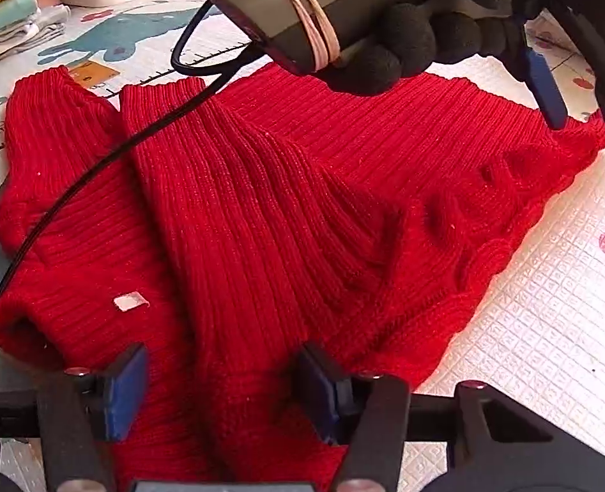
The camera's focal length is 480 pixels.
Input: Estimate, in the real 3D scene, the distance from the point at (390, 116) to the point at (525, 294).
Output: 15.5 cm
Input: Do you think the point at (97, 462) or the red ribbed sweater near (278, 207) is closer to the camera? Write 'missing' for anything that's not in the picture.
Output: The point at (97, 462)
